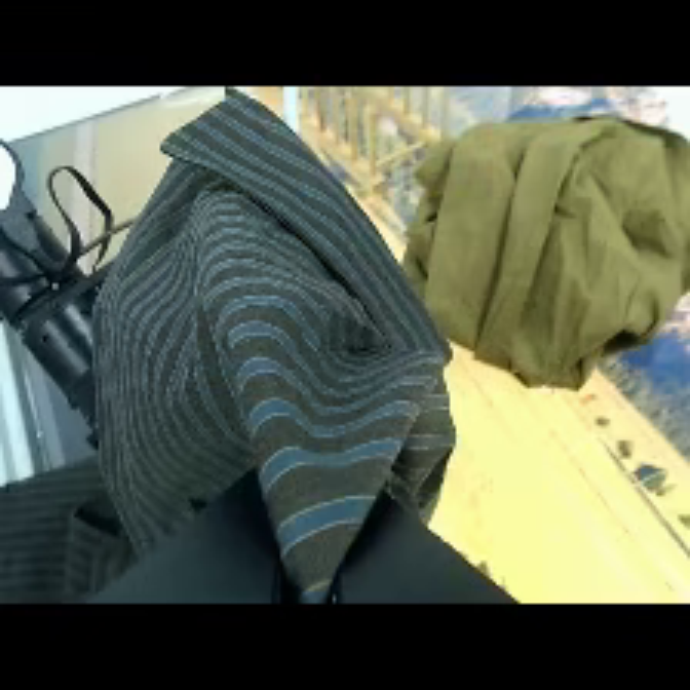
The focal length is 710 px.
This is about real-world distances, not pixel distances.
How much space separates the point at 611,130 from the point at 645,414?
0.947ft

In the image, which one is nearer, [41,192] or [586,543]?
[586,543]

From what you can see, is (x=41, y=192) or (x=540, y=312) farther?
(x=41, y=192)

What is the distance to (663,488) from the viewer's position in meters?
0.564

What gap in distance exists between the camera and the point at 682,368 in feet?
2.086

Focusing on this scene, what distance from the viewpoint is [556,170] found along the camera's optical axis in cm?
63.5

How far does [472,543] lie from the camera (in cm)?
55.1

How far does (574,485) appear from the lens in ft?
1.877

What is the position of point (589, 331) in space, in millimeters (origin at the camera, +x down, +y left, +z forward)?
(-43, -250, 608)

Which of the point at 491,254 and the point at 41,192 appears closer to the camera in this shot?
the point at 491,254

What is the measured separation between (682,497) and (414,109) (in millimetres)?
590

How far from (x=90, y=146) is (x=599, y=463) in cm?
75.2

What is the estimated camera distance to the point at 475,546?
54.9cm

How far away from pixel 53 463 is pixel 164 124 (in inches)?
21.46

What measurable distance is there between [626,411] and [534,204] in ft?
0.654

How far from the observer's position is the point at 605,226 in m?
0.623

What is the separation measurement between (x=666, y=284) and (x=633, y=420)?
5.04 inches

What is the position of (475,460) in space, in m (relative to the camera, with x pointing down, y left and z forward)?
(0.067, -0.149, 0.596)

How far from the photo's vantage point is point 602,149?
683mm

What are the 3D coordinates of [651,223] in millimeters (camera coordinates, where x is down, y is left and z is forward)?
(-150, -333, 670)

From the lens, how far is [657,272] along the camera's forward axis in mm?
634
